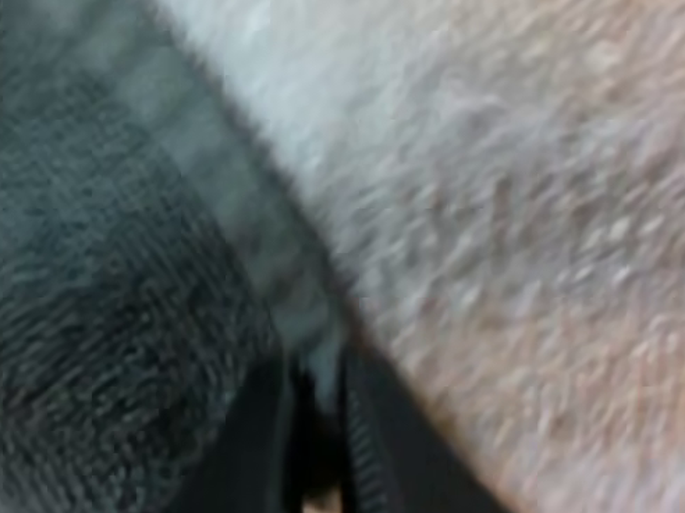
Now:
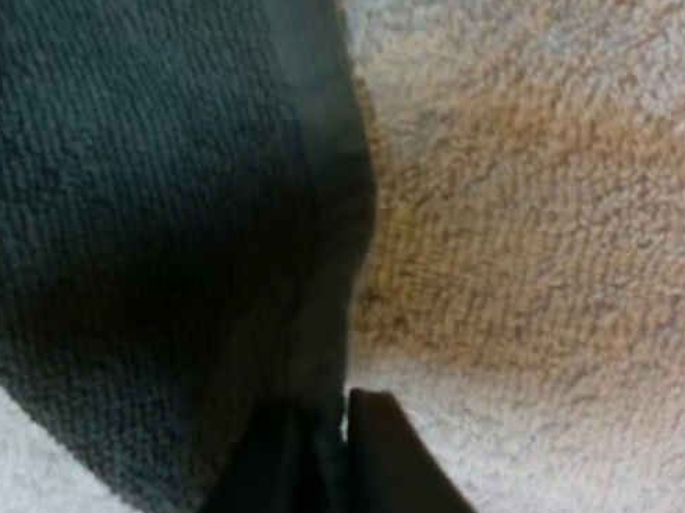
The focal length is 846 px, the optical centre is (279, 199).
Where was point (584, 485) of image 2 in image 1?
out of view
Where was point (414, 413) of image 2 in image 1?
out of view
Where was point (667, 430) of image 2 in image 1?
out of view
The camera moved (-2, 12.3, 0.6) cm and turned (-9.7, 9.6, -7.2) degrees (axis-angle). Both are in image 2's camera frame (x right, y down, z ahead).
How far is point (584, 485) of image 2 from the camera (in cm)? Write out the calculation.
Match in image 1: out of view, so can't triangulate
Depth ≈ 18.4 cm
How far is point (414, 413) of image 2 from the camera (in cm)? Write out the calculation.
Match in image 1: out of view, so can't triangulate
Depth ≈ 18.2 cm
